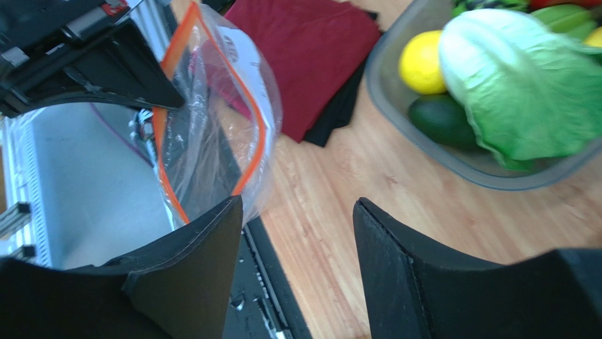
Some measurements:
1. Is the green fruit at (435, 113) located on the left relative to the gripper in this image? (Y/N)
N
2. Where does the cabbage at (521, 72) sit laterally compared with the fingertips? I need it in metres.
0.205 m to the right
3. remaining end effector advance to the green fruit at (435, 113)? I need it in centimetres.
20.1 cm
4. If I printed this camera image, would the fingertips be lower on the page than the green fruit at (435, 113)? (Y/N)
Y
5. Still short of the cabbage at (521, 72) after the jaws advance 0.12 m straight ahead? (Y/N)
Y
